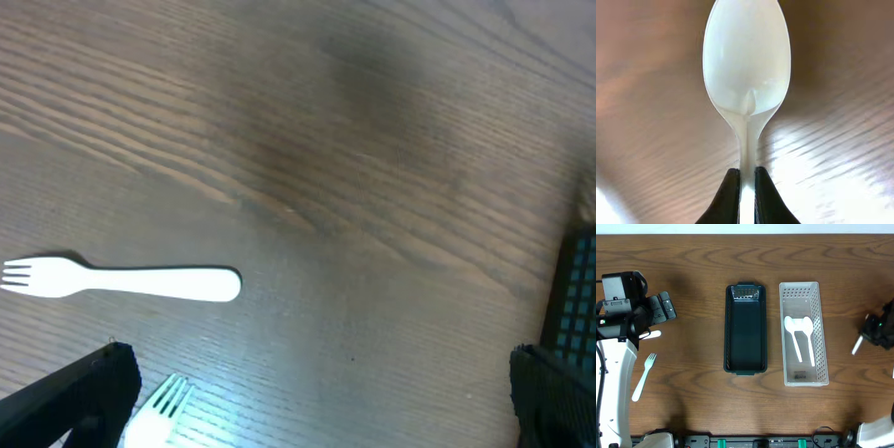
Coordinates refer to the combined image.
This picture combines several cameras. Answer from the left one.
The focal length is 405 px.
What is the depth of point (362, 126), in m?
0.321
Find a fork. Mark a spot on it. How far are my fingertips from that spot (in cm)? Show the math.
Where the fingertips would meet: pixel (315, 367), depth ≈ 9.5 cm
Fork: pixel (123, 280), depth ≈ 28.1 cm
Ahead = object depth − fingertip depth = 28.1 − 9.5 = 18.6 cm
Right of the fingertips ≈ -13.6 cm
Down from the fingertips ≈ 0.5 cm
Straight-line distance = √(ahead² + right² + down²) = √(18.6² + (-13.6)² + 0.5²) = 23.0 cm
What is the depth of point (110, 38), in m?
0.305
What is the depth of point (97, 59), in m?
0.302
